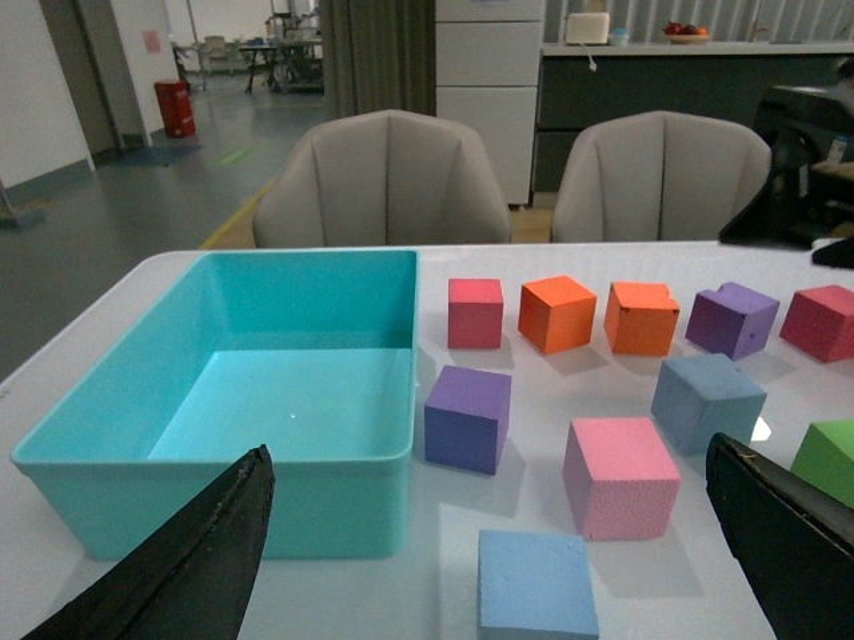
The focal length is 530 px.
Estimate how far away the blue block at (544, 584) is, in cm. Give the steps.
Real span: about 5.9 cm
Edges: (479, 584), (590, 584)
Span in pixels = 590 - 479 = 111 px
Depth = focal length * real span / span in pixels = 530 * 5.9 / 111 = 28.2 cm
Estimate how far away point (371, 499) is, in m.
0.325
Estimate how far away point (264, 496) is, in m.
0.096
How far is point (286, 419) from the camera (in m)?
0.496
